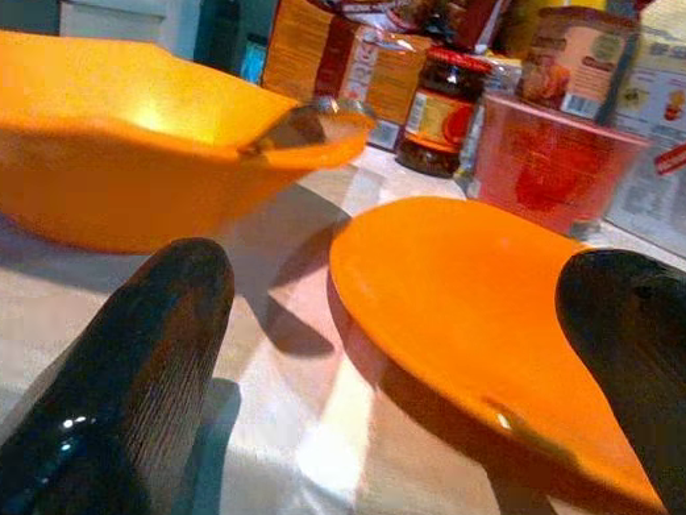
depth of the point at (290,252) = 24.1 centimetres
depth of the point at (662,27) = 44.4 centimetres
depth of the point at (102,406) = 5.9 centimetres
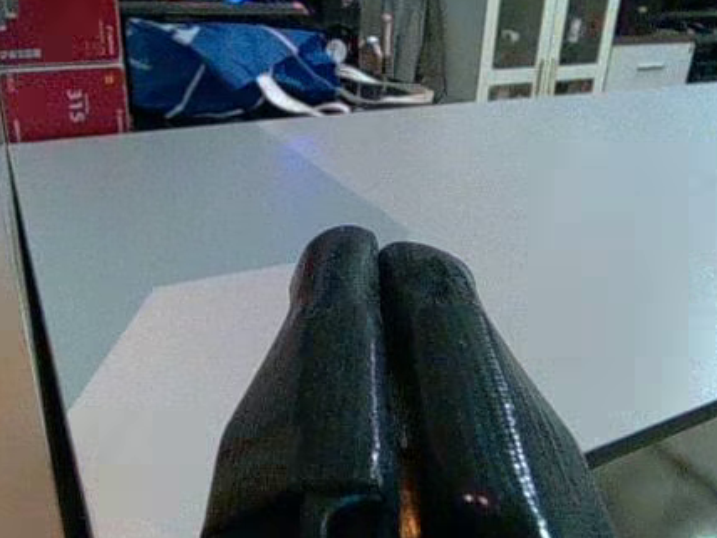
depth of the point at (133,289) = 51.0 centimetres
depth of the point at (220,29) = 100.1 centimetres
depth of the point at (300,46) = 110.0 centimetres
